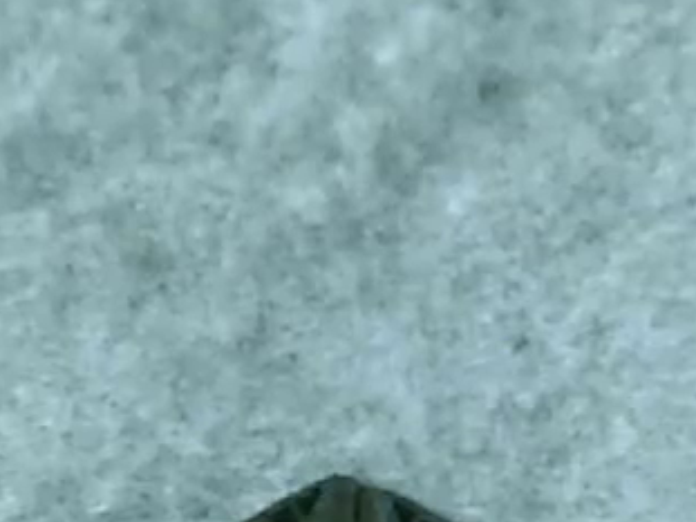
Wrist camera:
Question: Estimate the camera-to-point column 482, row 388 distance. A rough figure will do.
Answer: 4 inches

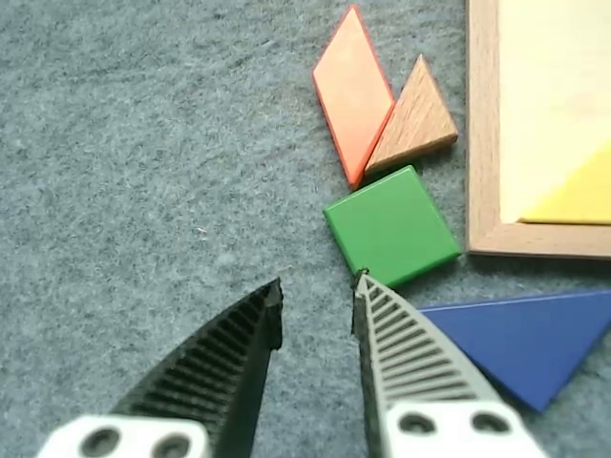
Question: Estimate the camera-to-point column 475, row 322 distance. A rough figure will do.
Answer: 5 inches

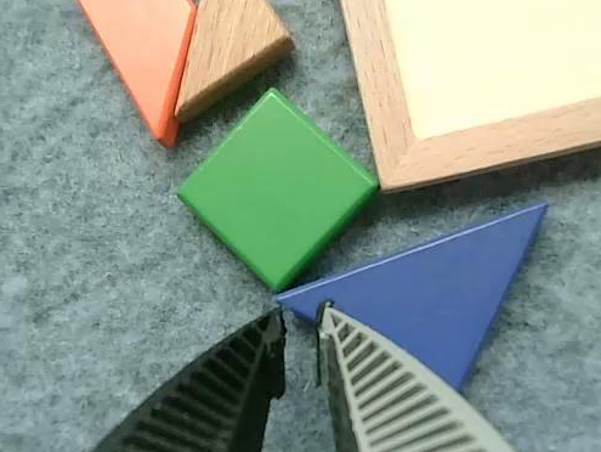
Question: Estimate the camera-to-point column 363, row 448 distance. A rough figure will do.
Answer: 3 inches

